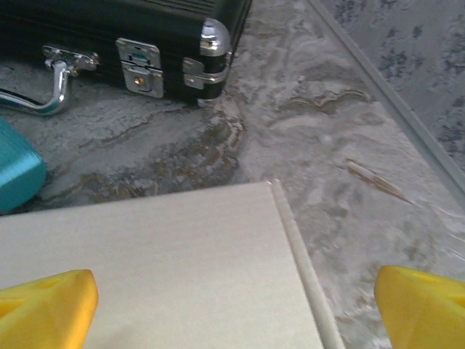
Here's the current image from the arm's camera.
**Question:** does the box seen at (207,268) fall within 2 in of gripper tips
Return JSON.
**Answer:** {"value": true}

